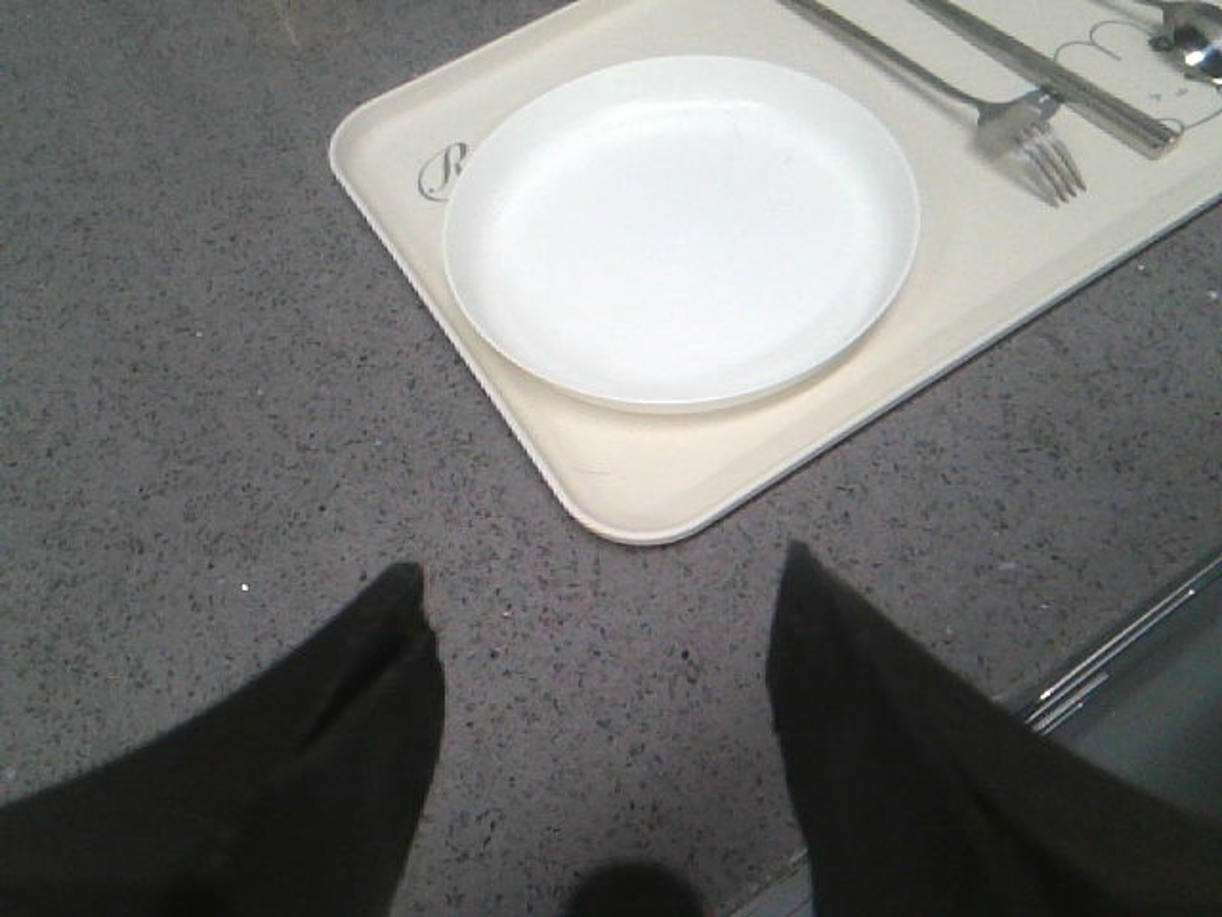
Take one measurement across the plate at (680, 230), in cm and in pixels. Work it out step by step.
True size ≈ 18.2 cm
Opposite edges: (445, 233), (917, 233)
Size in pixels = 917 - 445 = 472 px
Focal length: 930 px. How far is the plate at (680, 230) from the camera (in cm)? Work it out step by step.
Depth = focal length * true size / size in pixels = 930 * 18.2 / 472 = 35.9 cm
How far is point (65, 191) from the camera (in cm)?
44.7
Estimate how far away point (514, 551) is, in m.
0.314
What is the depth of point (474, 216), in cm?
38.7
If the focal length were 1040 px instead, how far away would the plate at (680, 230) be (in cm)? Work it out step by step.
Depth = focal length * true size / size in pixels = 1040 * 18.2 / 472 = 40.1 cm
